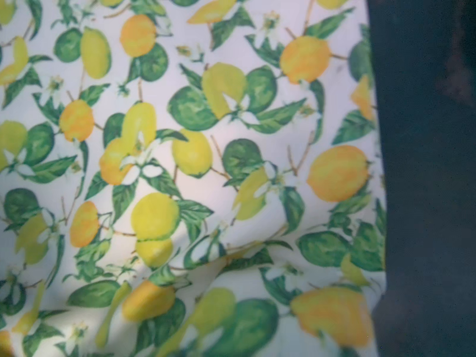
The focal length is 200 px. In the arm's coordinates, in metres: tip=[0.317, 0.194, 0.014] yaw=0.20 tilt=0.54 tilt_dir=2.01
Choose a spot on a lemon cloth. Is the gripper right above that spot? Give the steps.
Lemon cloth: at (177, 221)
Where the gripper would land: (262, 282)
Error right in the image ~ -0.044 m
Error up in the image ~ 0.027 m
Image right, in the arm's axes = (cos(yaw), sin(yaw)) = (cos(0.20), sin(0.20)) = (0.980, 0.199)
Image up, in the arm's axes = (-sin(yaw), cos(yaw)) = (-0.199, 0.980)
Move = error right * image right + error up * image up = -0.044 * (0.980, 0.199) + 0.027 * (-0.199, 0.980) = (-0.048, 0.018) m
New position = tip + move = (0.317, 0.194) + (-0.048, 0.018) = (0.269, 0.212) m
Distance to move = sqrt((-0.048)**2 + 0.018**2) = 0.051 m
Lined up (within 0.02 m)? 0.051 >= 0.02, so no
